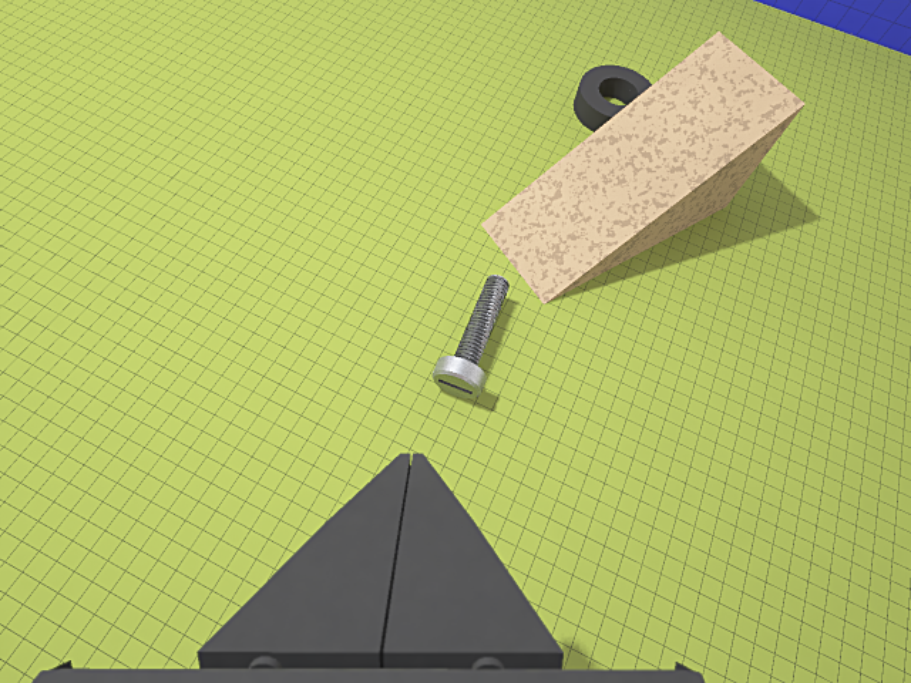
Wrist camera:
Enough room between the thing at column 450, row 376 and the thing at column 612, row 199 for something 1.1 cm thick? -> yes
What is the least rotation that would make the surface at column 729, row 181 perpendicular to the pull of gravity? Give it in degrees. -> 90 deg
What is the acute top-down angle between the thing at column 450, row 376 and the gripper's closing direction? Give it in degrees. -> 69 deg
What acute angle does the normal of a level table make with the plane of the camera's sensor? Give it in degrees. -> 63 deg
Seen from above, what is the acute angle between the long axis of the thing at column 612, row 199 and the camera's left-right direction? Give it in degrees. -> 32 deg
